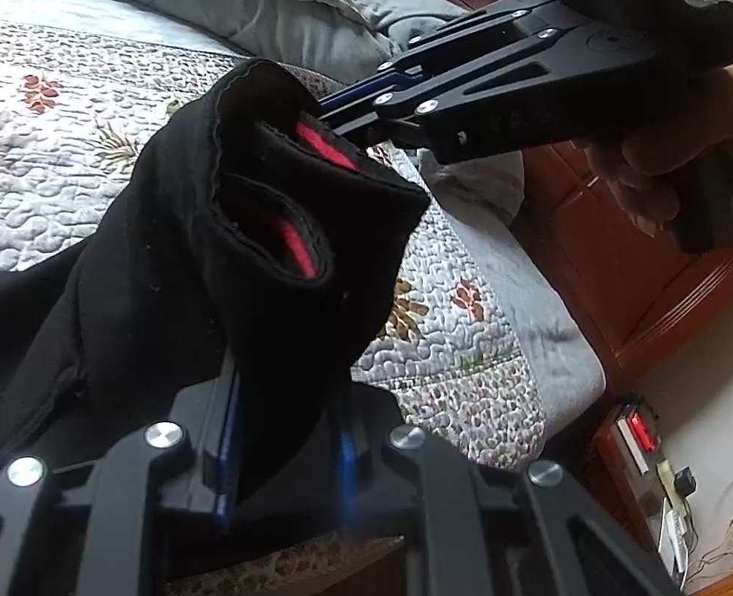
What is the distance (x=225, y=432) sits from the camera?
0.081m

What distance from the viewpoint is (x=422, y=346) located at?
55.1cm

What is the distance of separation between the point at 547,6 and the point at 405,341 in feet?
1.395

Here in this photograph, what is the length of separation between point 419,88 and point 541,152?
43.28 inches

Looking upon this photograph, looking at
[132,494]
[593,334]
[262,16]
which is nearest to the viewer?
[132,494]

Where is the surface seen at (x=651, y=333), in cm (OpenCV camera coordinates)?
(67.0, 10.2, 91.3)

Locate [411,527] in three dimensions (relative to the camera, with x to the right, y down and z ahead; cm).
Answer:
(0.9, 4.0, 7.2)

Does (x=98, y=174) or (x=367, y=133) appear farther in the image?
(x=98, y=174)

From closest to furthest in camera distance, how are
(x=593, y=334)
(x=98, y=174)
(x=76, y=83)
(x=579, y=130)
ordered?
(x=579, y=130), (x=98, y=174), (x=76, y=83), (x=593, y=334)

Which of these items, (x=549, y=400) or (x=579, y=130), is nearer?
(x=579, y=130)

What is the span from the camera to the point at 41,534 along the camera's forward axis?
0.171 ft

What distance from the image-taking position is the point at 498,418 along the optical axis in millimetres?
579

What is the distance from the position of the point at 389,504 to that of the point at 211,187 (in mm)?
78

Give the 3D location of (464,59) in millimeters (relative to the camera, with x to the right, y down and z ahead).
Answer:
(44, -96, 168)

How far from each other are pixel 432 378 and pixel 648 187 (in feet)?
1.311

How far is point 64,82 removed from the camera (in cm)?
44.3

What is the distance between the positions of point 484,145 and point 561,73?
0.106 feet

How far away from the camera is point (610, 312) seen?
3.225 feet

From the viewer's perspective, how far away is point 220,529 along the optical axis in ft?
0.223

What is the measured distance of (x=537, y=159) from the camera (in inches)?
43.49

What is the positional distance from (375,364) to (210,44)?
0.685 m

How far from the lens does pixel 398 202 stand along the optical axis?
11.2 centimetres

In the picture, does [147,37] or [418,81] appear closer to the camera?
[418,81]
